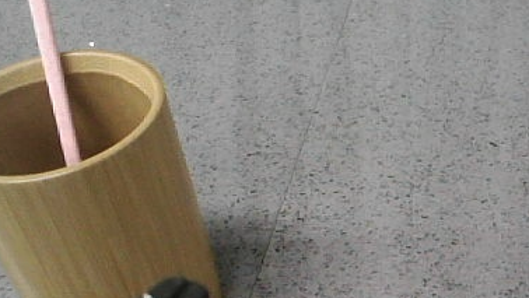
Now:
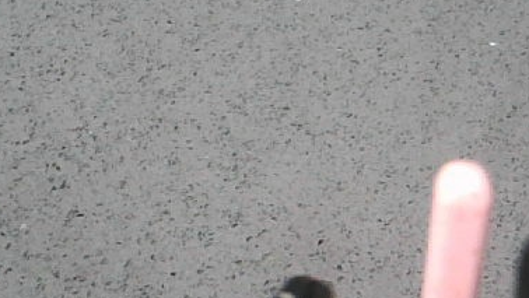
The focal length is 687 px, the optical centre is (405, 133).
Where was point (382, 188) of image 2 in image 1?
hidden
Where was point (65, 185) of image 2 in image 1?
out of view
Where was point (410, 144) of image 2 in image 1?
hidden
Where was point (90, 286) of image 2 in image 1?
out of view
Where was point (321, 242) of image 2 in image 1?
hidden
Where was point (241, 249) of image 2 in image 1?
out of view
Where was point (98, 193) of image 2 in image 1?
out of view
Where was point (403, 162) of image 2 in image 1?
hidden
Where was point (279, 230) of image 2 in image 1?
hidden
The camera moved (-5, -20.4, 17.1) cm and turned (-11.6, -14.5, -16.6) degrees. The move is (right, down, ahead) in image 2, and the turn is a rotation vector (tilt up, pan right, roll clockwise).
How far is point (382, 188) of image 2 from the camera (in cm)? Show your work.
Same point in image 1: hidden, so can't triangulate
Estimated depth ~ 33.8 cm
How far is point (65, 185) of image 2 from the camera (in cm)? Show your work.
Same point in image 1: out of view, so can't triangulate
Estimated depth ~ 33.8 cm
